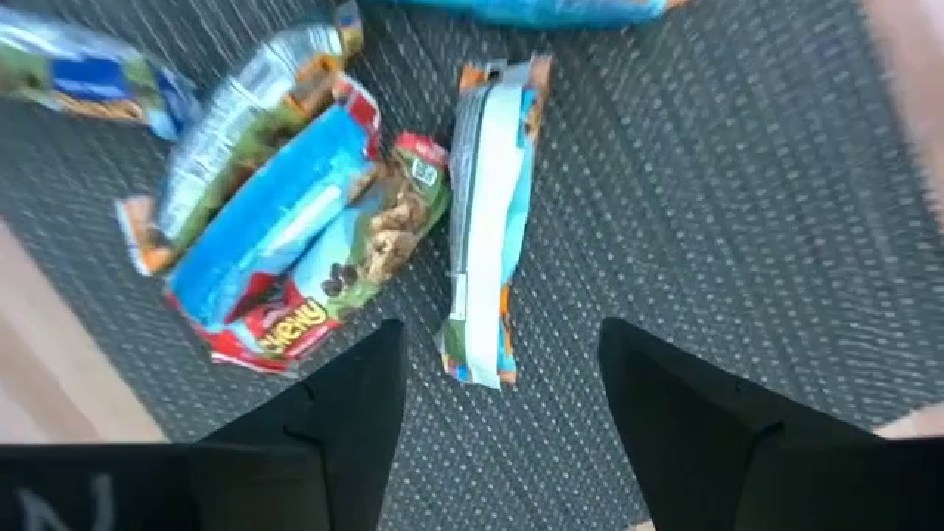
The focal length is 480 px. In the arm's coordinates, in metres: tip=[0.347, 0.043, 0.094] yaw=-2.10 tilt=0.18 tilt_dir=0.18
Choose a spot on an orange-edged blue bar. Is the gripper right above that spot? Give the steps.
Orange-edged blue bar: at (484, 221)
Where the gripper would land: (521, 258)
Error right in the image: about -0.014 m
Error up in the image: about 0.016 m
Image right, in the arm's axes = (cos(yaw), sin(yaw)) = (cos(-2.10), sin(-2.10)) = (-0.505, -0.863)
Image up, in the arm's axes = (-sin(yaw), cos(yaw)) = (0.863, -0.505)
Move = error right * image right + error up * image up = -0.014 * (-0.505, -0.863) + 0.016 * (0.863, -0.505) = (0.021, 0.004) m
New position = tip + move = (0.347, 0.043) + (0.021, 0.004) = (0.368, 0.047) m
Distance to move = sqrt(0.021^2 + 0.004^2) = 0.021 m
Lined up (within 0.02 m)? 0.021 >= 0.02, so no
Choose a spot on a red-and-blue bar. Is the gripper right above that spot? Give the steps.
Red-and-blue bar: at (301, 242)
Where the gripper would land: (521, 258)
Error right in the image: about -0.089 m
Error up in the image: about 0.006 m
Image right, in the arm's axes = (cos(yaw), sin(yaw)) = (cos(-2.10), sin(-2.10)) = (-0.505, -0.863)
Image up, in the arm's axes = (-sin(yaw), cos(yaw)) = (0.863, -0.505)
Move = error right * image right + error up * image up = -0.089 * (-0.505, -0.863) + 0.006 * (0.863, -0.505) = (0.050, 0.074) m
New position = tip + move = (0.347, 0.043) + (0.050, 0.074) = (0.397, 0.117) m
Distance to move = sqrt(0.050^2 + 0.074^2) = 0.089 m
Lined up (within 0.02 m)? 0.089 >= 0.02, so no
